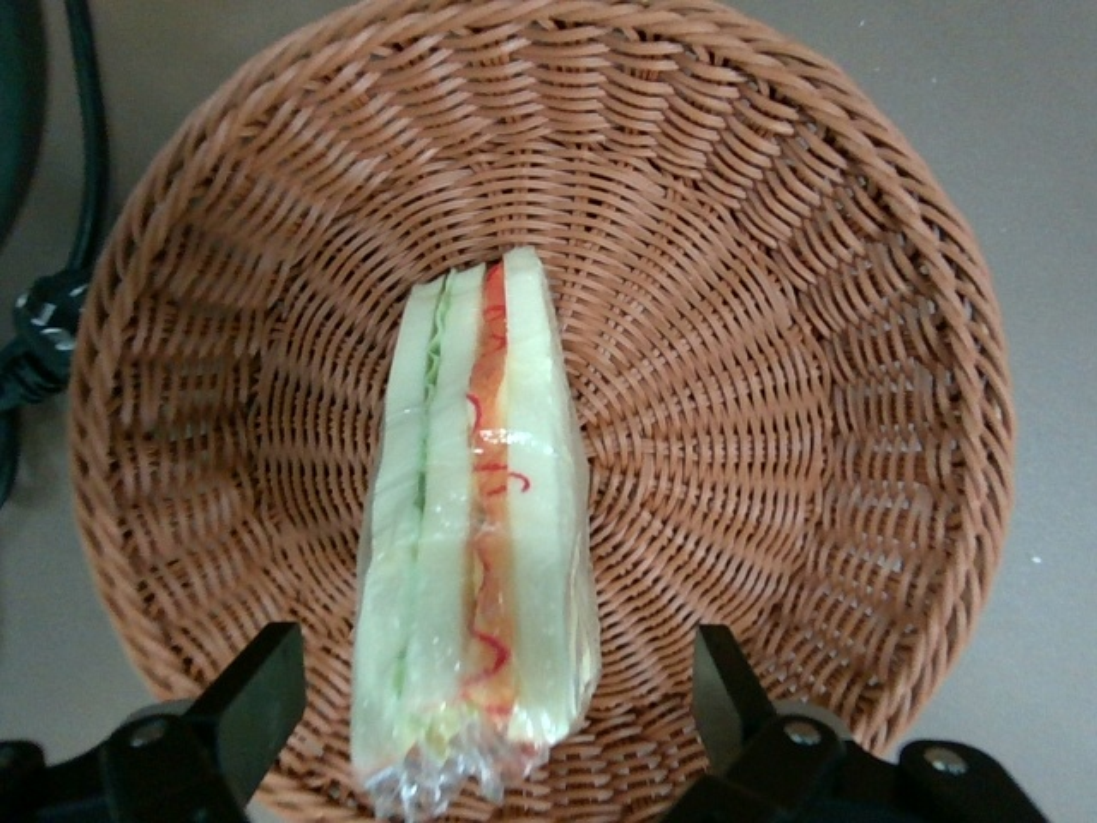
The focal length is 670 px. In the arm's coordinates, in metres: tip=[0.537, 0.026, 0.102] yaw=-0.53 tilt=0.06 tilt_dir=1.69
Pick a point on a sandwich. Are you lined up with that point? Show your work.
Sandwich: at (472, 549)
Going straight down, the gripper lands at: (503, 633)
Error right in the image ≈ -0.006 m
Error up in the image ≈ 0.022 m
Image right, in the arm's axes = (cos(yaw), sin(yaw)) = (cos(-0.53), sin(-0.53)) = (0.863, -0.506)
Image up, in the arm's axes = (-sin(yaw), cos(yaw)) = (0.506, 0.863)
Move = error right · image right + error up · image up = -0.006 · (0.863, -0.506) + 0.022 · (0.506, 0.863) = (0.006, 0.022) m
Target = tip + move = (0.537, 0.026) + (0.006, 0.022) = (0.543, 0.048) m
Distance to move = √(0.006² + 0.022²) = 0.023 m
Lined up (within 0.02 m)? 0.023 ≥ 0.02, so no
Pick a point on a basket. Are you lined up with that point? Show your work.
Basket: at (804, 343)
Going straight down, the gripper lands at: (503, 633)
Error right in the image ≈ 0.101 m
Error up in the image ≈ 0.069 m
Image right, in the arm's axes = (cos(yaw), sin(yaw)) = (cos(-0.53), sin(-0.53)) = (0.863, -0.506)
Image up, in the arm's axes = (-sin(yaw), cos(yaw)) = (0.506, 0.863)
Move = error right · image right + error up · image up = 0.101 · (0.863, -0.506) + 0.069 · (0.506, 0.863) = (0.122, 0.008) m
Target = tip + move = (0.537, 0.026) + (0.122, 0.008) = (0.659, 0.034) m
Distance to move = √(0.122² + 0.008²) = 0.122 m
Lined up (within 0.02 m)? 0.122 ≥ 0.02, so no
